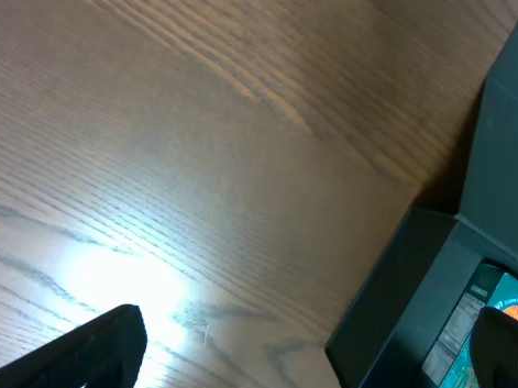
Say whether the arm needs to shift left or right to align with the teal box at [516, 300].
A) right
B) left
A)
How far must the jaws travel forward to reach the level of the teal box at [516, 300]?
A) 39.4 cm
B) 21.5 cm
B)
